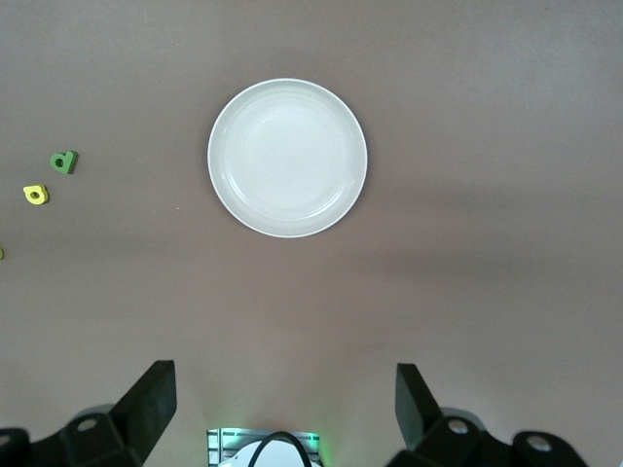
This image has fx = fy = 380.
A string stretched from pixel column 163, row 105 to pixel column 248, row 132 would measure 11.1 centimeters.
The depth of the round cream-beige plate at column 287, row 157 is 48.3 centimeters.
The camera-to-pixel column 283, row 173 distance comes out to 49.0 centimeters.
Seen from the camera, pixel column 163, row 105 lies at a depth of 46.4 centimeters.
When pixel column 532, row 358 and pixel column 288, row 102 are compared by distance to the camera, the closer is pixel column 288, row 102.
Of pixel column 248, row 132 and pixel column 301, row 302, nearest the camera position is pixel column 248, row 132.
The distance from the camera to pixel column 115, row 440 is 10.3 centimeters.
